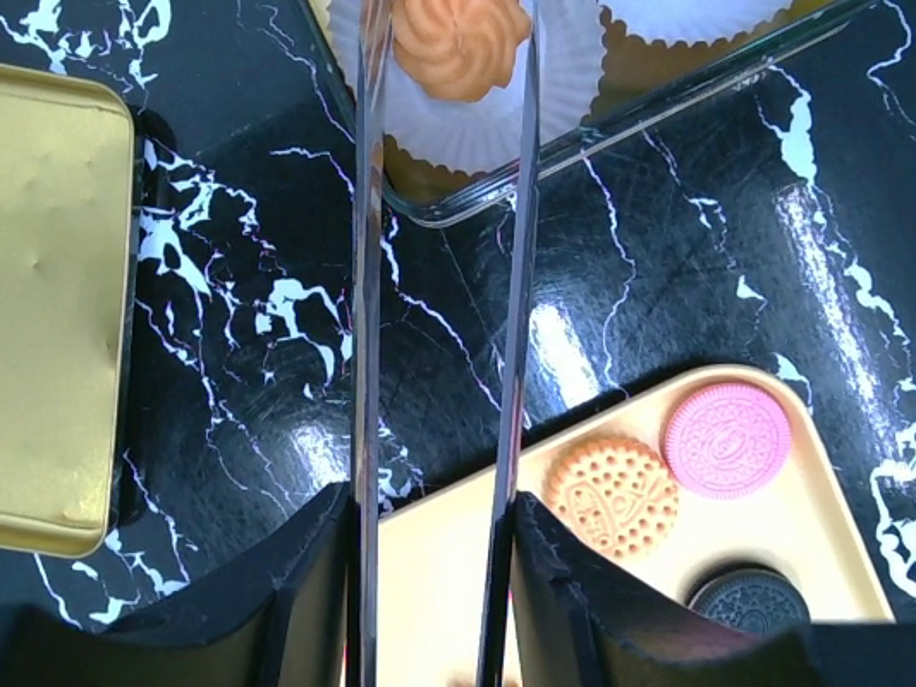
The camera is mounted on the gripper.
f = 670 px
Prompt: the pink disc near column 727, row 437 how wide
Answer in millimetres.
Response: roughly 45 mm

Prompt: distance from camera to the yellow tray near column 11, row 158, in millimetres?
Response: roughly 241 mm

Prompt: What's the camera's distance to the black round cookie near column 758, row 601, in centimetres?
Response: roughly 25.2 cm

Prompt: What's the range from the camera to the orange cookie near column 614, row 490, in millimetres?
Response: roughly 247 mm

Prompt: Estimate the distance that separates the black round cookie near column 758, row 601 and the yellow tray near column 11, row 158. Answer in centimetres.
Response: roughly 32.2 cm

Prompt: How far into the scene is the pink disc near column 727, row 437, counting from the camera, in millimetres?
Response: roughly 243 mm

